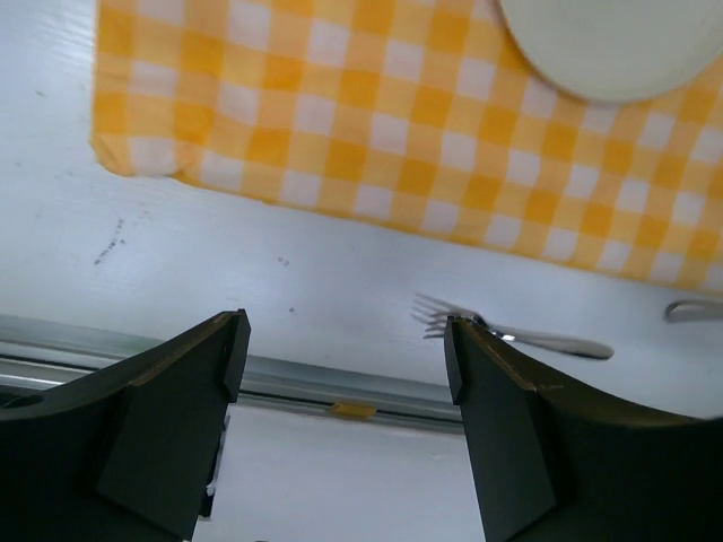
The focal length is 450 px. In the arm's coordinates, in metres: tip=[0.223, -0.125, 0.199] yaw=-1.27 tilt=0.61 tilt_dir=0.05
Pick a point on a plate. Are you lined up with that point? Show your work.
Plate: at (603, 50)
Spot straight below the gripper: (311, 222)
Offset right in the picture ≈ 0.209 m
Offset up in the picture ≈ 0.123 m
Picture right, in the arm's axes = (cos(yaw), sin(yaw)) = (cos(-1.27), sin(-1.27)) = (0.296, -0.955)
Picture up, in the arm's axes = (-sin(yaw), cos(yaw)) = (0.955, 0.296)
Move = offset right * picture right + offset up * picture up = 0.209 * (0.296, -0.955) + 0.123 * (0.955, 0.296) = (0.179, -0.163) m
Goal = tip + move = (0.223, -0.125) + (0.179, -0.163) = (0.402, -0.288) m
Length of the move = sqrt(0.179^2 + (-0.163)^2) = 0.242 m
Lined up (within 0.02 m)? 0.242 >= 0.02, so no
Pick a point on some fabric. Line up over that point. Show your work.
Fabric: at (402, 115)
Spot straight below the gripper: (311, 222)
Offset right in the picture ≈ 0.063 m
Offset up in the picture ≈ 0.076 m
Picture right, in the arm's axes = (cos(yaw), sin(yaw)) = (cos(-1.27), sin(-1.27)) = (0.296, -0.955)
Picture up, in the arm's axes = (-sin(yaw), cos(yaw)) = (0.955, 0.296)
Move = offset right * picture right + offset up * picture up = 0.063 * (0.296, -0.955) + 0.076 * (0.955, 0.296) = (0.091, -0.038) m
Goal = tip + move = (0.223, -0.125) + (0.091, -0.038) = (0.314, -0.163) m
Length of the move = sqrt(0.091^2 + (-0.038)^2) = 0.099 m
Lined up already (within 0.02 m)? 0.099 >= 0.02, so no
